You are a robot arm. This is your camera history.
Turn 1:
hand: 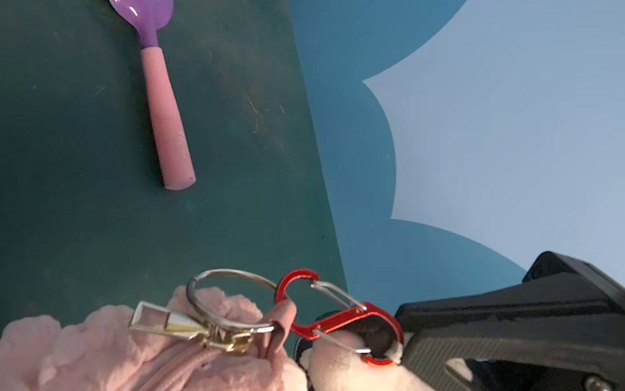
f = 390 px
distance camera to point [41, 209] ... 201mm
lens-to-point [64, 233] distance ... 211mm
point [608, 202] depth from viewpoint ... 544mm
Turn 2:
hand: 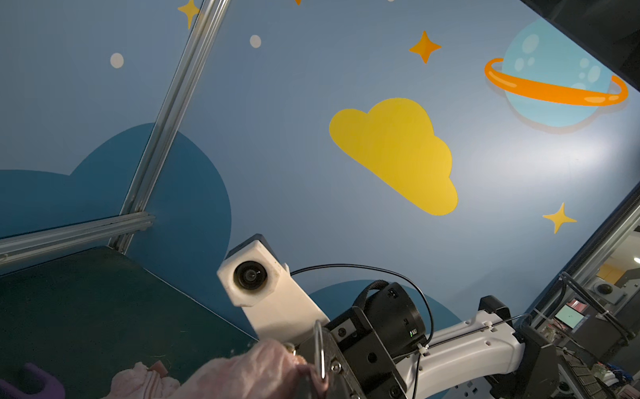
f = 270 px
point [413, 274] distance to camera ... 649mm
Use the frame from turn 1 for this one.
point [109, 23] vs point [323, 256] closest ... point [109, 23]
